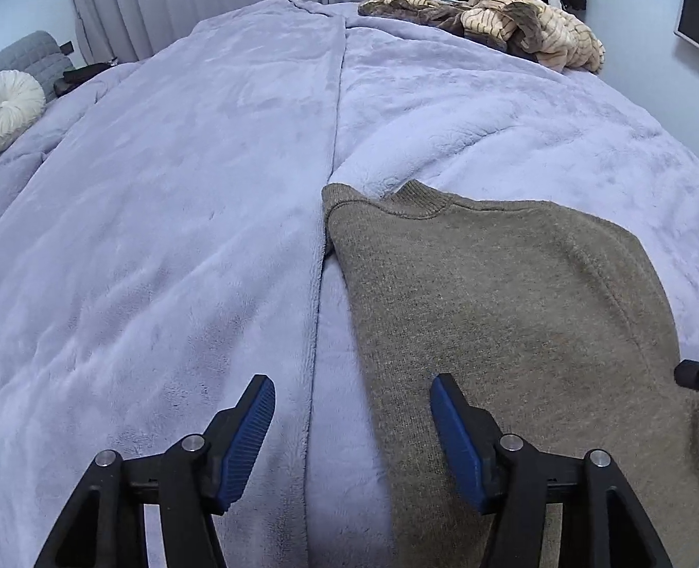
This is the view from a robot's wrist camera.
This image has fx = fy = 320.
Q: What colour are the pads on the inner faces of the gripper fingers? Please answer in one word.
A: Blue
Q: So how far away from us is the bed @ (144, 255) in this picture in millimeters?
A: 210 millimeters
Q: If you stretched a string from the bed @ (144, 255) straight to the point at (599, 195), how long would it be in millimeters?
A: 435 millimeters
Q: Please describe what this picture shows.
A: Two black robotic grippers with blue pads are positioned over a bed with a pale lilac cover, on which a brownish-grey garment is laid out, with more fabric items in the background.
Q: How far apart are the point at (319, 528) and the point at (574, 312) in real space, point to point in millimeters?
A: 170 millimeters
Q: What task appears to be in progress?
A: The robot appears to be handling a garment on a bed, possibly to fold it.
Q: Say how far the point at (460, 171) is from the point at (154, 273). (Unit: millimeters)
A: 267 millimeters
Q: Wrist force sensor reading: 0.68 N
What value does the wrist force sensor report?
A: The wrist force sensor reports 0.68 N.
